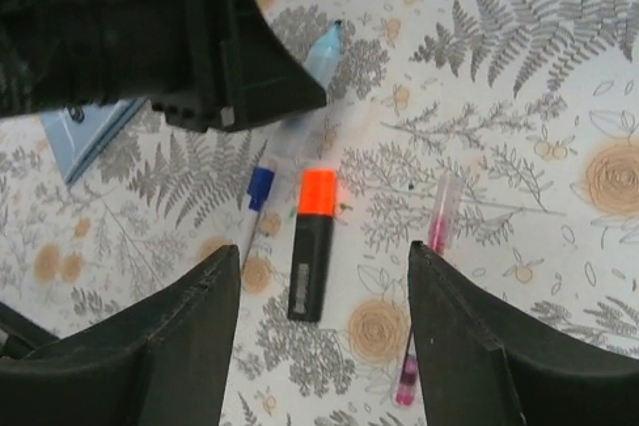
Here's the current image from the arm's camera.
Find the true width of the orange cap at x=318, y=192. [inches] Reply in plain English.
Edge to edge, the orange cap at x=318, y=192 spans 1 in.
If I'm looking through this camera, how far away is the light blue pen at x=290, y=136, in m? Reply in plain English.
The light blue pen at x=290, y=136 is at a depth of 0.40 m.
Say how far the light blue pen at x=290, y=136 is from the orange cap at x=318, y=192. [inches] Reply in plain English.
Going straight from the light blue pen at x=290, y=136 to the orange cap at x=318, y=192 covers 3 in.
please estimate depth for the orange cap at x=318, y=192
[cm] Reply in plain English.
From where the picture was taken, the orange cap at x=318, y=192 is about 36 cm away.
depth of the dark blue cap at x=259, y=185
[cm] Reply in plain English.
The range from the camera to the dark blue cap at x=259, y=185 is 39 cm.
